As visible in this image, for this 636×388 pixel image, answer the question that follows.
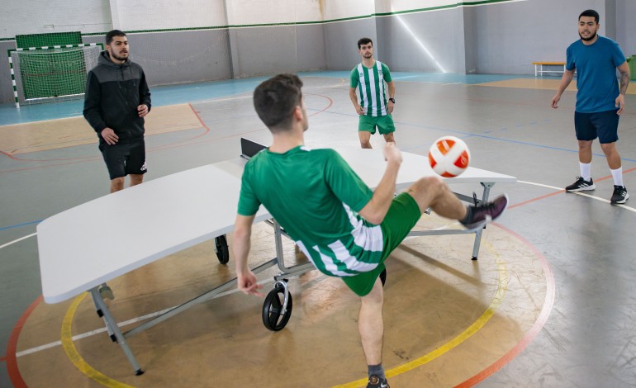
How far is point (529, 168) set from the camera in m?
7.55

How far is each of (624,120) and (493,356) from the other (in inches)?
332

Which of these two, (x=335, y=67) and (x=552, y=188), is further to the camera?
(x=335, y=67)

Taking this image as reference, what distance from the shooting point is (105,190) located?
8.28 metres

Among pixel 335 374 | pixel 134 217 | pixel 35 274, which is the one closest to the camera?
pixel 335 374

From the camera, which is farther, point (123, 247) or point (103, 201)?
point (103, 201)

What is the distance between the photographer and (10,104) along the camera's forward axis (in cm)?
2223

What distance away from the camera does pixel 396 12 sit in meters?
24.7

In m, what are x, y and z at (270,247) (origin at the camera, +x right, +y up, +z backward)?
(-0.49, -0.55, -5.63)

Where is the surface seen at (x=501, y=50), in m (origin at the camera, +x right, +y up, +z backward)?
(6.70, 5.23, -19.94)

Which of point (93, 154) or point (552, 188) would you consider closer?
point (552, 188)

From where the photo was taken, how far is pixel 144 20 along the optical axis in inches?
984

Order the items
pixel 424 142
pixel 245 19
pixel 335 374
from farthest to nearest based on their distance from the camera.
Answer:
pixel 245 19
pixel 424 142
pixel 335 374

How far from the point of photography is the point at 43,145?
492 inches

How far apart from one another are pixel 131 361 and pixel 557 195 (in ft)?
16.3

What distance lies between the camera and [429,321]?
3.91 m

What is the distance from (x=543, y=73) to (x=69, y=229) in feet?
58.8

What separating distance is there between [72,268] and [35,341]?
1238 millimetres

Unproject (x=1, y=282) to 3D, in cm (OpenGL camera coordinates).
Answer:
(-300, -84, -517)

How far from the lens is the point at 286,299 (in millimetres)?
4016

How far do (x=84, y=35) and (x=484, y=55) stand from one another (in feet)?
55.1

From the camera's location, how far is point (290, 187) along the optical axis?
2604mm

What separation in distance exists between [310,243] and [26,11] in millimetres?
23833
